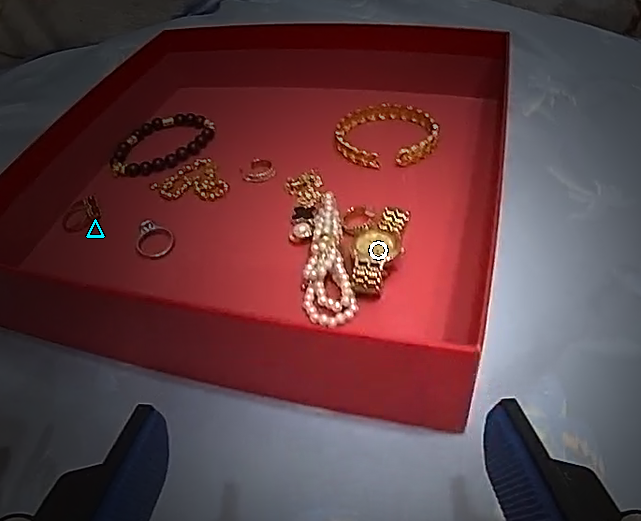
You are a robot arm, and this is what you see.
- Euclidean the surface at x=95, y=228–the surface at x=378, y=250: 15.8 centimetres.
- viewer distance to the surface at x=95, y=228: 30.1 centimetres.
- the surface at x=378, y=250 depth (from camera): 24.5 centimetres.
